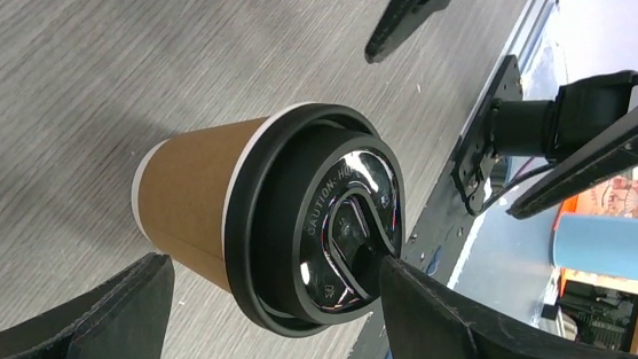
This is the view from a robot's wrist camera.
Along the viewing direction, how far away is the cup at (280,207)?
14.1 centimeters.

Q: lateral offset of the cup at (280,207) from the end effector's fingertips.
Right by 0.2 centimeters.

